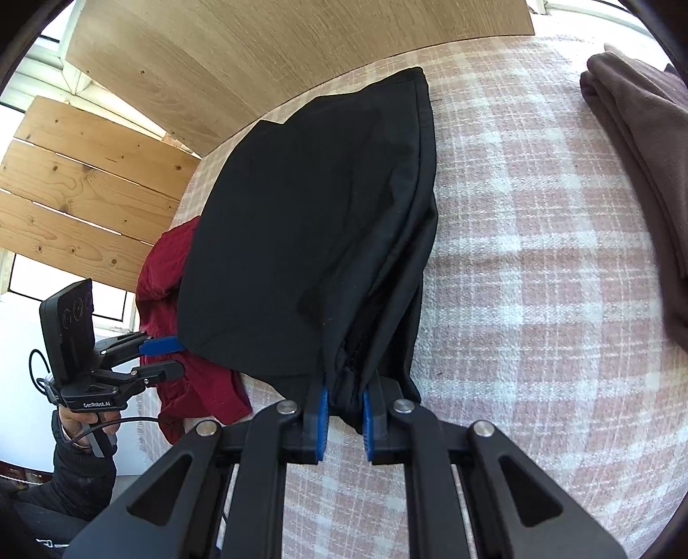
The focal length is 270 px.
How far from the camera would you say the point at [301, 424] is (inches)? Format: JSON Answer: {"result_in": 2.9}
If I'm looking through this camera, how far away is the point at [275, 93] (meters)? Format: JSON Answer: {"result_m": 0.255}
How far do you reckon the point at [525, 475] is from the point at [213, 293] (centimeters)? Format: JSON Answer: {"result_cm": 21.1}
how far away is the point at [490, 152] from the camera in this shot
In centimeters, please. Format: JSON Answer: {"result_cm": 12.8}
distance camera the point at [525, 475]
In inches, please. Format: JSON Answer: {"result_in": 1.7}
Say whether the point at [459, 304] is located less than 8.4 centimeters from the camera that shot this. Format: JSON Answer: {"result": false}
